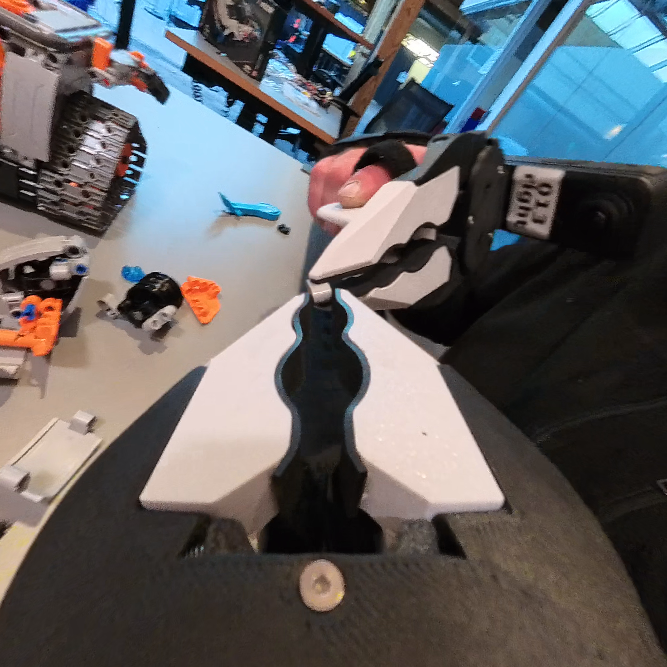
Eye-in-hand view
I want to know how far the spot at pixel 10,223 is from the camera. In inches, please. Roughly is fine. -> 9 in
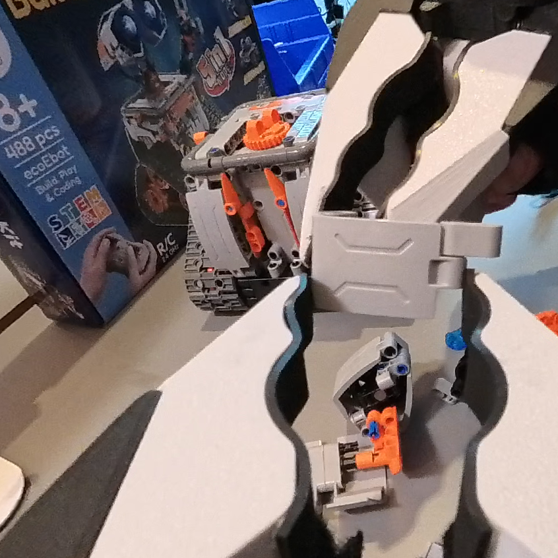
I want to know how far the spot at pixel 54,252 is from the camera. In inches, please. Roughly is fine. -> 16 in
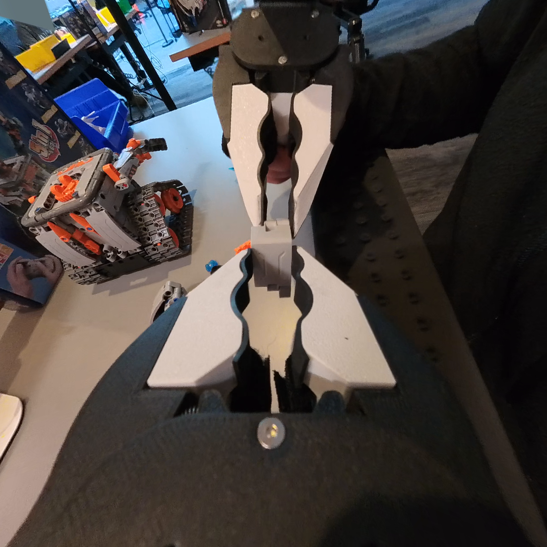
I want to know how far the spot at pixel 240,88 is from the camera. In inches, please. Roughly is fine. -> 6 in
